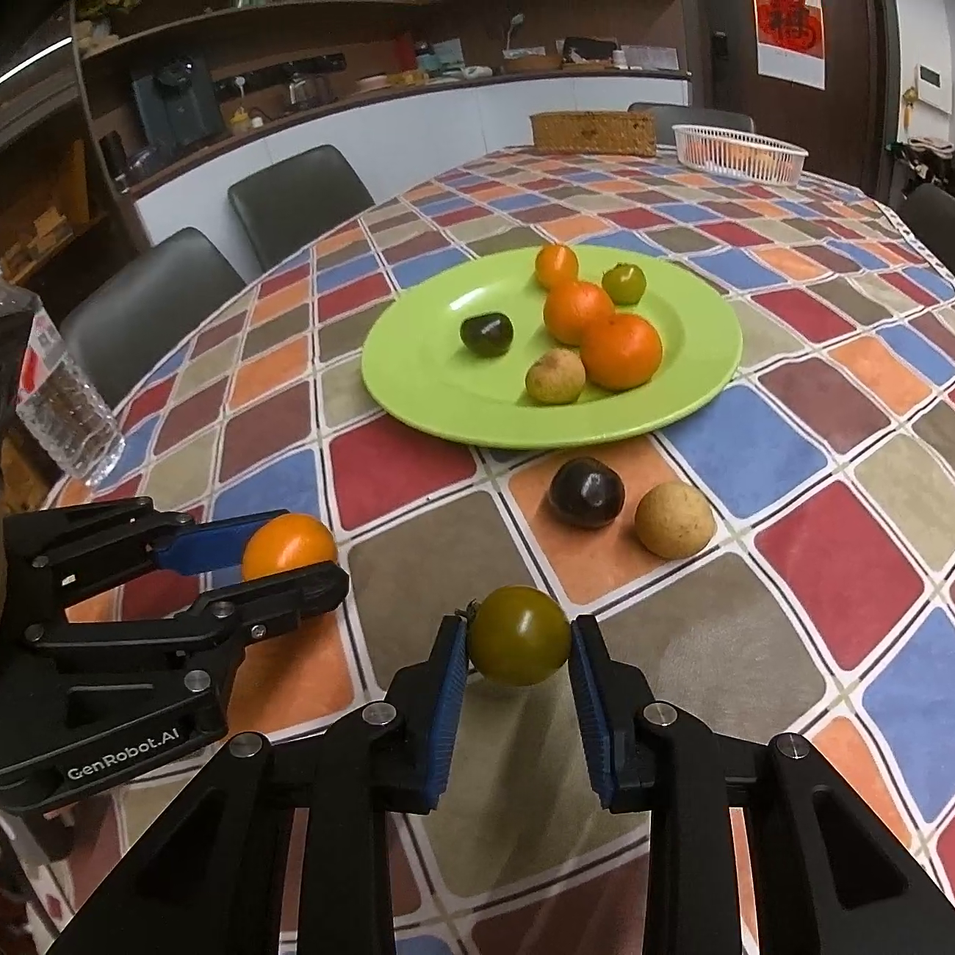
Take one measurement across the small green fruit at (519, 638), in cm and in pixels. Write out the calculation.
Physical size ≈ 2.7 cm
Opposite edges: (519, 585), (519, 687)
Size in the image = 687 − 585 = 102 px
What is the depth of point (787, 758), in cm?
5.8
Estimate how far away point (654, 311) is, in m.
0.258
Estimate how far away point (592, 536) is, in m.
0.174
